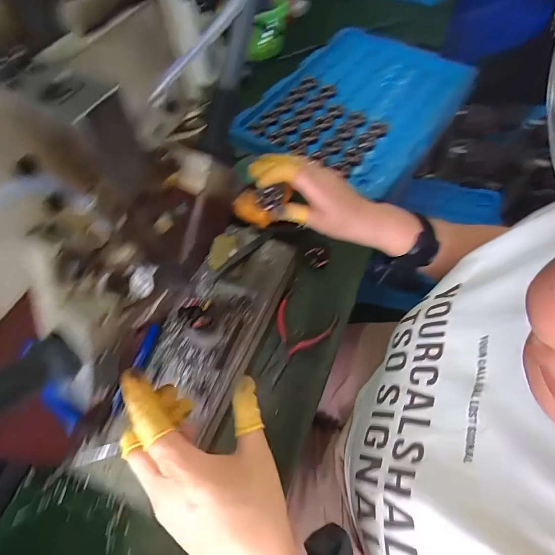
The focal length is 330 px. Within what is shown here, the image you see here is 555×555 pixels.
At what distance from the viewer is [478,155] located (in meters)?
0.834

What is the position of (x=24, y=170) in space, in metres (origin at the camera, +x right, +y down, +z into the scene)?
(-0.098, -0.042, 0.129)

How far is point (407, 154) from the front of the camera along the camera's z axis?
0.504m

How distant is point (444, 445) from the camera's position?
0.240 m

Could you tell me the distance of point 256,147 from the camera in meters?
0.518

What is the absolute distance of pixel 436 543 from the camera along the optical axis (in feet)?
0.676

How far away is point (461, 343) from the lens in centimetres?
27.6

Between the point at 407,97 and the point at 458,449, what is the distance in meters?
0.591

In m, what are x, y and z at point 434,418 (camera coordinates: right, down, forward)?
(0.123, 0.110, 0.260)

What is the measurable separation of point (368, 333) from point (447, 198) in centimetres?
40.9

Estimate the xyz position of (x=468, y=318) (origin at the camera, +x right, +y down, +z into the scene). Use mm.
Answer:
(163, 35, 284)

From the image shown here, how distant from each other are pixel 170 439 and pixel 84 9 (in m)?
0.218

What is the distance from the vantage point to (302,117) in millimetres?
544

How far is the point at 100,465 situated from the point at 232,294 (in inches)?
7.71

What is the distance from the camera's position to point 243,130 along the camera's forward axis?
524mm

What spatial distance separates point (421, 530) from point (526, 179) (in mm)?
951

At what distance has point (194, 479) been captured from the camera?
0.636 ft

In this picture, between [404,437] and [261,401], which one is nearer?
[404,437]

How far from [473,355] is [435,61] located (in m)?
0.626

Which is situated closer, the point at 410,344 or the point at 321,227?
the point at 410,344

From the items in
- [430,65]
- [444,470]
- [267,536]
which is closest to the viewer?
[267,536]

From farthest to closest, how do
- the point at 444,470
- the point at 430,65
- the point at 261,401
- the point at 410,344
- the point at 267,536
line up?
1. the point at 430,65
2. the point at 261,401
3. the point at 410,344
4. the point at 444,470
5. the point at 267,536
